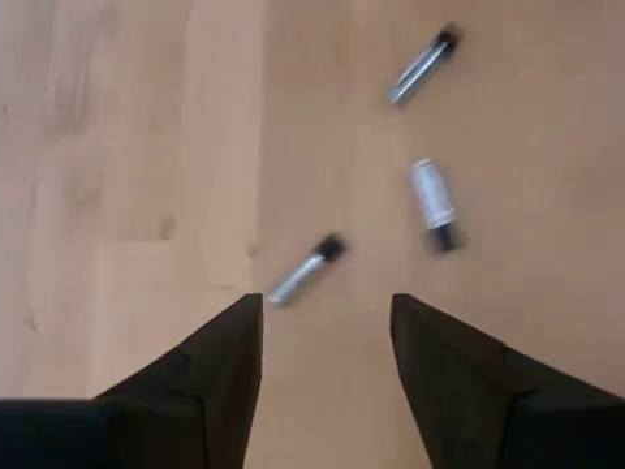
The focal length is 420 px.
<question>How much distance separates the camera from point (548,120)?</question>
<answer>19.8 cm</answer>
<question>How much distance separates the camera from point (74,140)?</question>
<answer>24.8 cm</answer>
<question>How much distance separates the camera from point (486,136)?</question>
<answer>20.3 cm</answer>
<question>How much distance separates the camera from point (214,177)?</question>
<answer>22.6 cm</answer>
